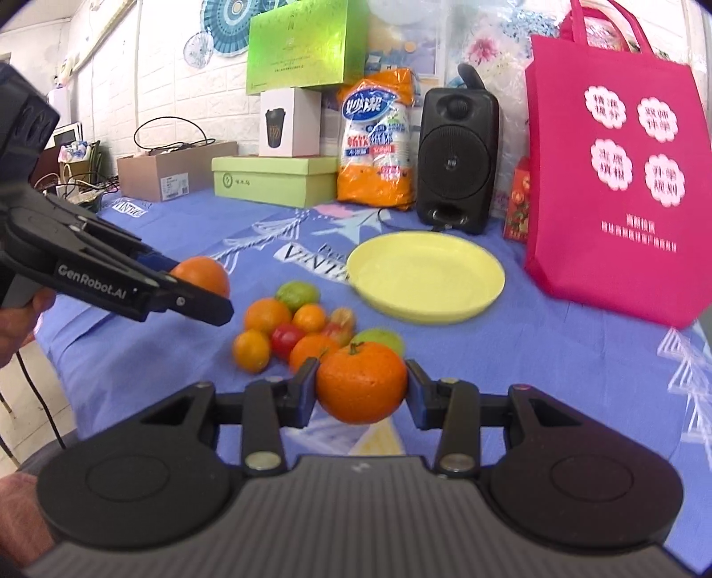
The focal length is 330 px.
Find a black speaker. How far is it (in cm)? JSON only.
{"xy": [458, 153], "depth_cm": 45.8}
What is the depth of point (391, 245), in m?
0.444
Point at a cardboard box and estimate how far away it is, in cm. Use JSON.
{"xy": [307, 43], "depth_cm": 52.2}
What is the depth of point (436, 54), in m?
0.502
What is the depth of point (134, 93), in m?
0.958
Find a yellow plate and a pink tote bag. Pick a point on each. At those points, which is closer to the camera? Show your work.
Yellow plate: at (414, 275), depth ~ 39.0 cm
Pink tote bag: at (621, 155), depth ~ 31.2 cm
Depths: 31.2 < 39.0
Closer: pink tote bag
